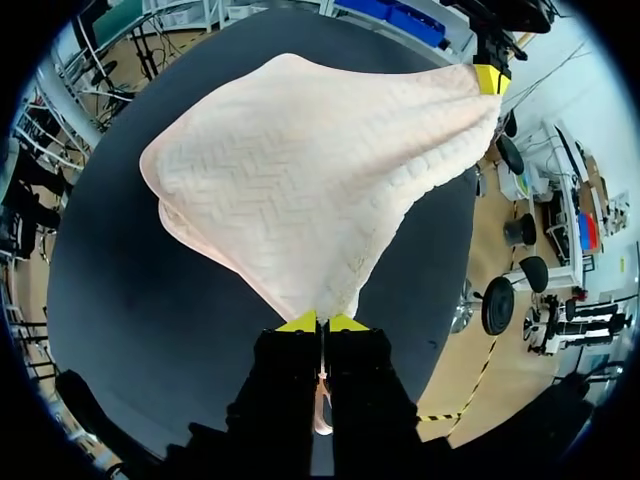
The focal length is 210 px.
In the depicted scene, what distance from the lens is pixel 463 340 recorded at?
1092 mm

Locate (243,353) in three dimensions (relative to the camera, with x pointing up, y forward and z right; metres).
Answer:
(-0.128, 0.193, -0.089)

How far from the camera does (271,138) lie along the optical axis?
0.199 meters

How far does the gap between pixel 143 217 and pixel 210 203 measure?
128mm

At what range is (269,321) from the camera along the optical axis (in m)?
0.206

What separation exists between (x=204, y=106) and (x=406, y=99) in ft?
0.793

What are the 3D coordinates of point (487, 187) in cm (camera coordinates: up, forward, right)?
(43.5, 142.4, 144.8)

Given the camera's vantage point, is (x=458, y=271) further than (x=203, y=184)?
Yes

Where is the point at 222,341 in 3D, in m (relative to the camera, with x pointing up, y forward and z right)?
(-0.116, 0.192, -0.112)

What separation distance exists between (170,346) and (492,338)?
1.956 meters

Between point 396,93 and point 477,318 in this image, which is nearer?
point 396,93

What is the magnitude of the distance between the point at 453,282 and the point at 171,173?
15.12 inches

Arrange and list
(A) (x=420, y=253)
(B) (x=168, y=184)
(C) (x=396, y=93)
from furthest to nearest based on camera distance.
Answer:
(A) (x=420, y=253) → (C) (x=396, y=93) → (B) (x=168, y=184)

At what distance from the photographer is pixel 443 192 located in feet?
0.951

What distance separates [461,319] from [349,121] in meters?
1.388

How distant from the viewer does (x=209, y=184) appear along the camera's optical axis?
0.590 ft

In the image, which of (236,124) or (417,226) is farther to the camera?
(417,226)

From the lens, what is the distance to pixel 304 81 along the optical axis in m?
0.214

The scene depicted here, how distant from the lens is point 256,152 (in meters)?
0.195

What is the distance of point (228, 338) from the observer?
0.636 ft

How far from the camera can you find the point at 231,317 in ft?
0.655

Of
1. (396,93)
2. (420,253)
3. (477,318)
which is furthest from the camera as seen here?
(477,318)

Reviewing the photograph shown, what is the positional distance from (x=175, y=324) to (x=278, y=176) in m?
0.204
